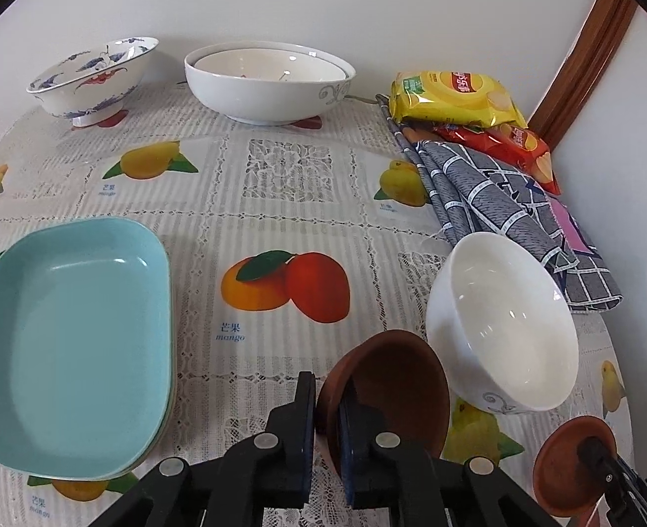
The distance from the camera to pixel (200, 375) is 0.15 m.
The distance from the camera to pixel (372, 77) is 0.43 m.
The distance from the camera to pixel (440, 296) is 0.16 m.
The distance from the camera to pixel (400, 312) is 0.21 m.
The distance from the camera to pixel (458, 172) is 0.25 m.
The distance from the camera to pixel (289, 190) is 0.25 m.
